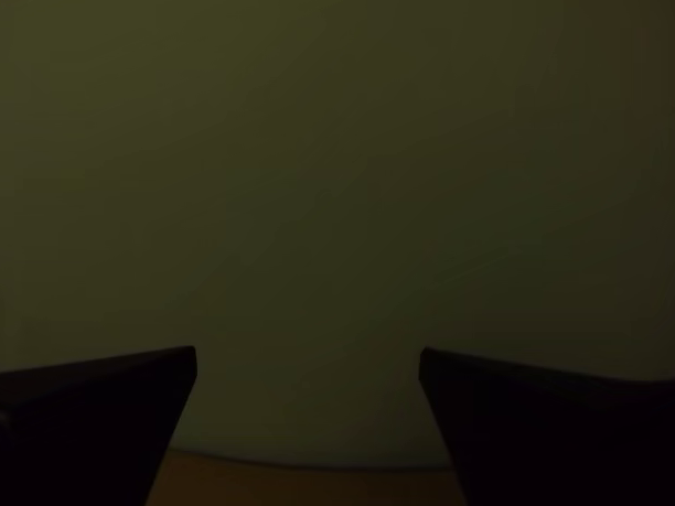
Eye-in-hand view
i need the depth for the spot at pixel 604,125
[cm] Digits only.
41.9
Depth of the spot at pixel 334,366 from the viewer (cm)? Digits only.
47.6
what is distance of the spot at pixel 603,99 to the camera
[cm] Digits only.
40.9
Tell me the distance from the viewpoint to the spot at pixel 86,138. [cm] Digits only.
38.3
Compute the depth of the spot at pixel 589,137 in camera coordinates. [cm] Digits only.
42.3
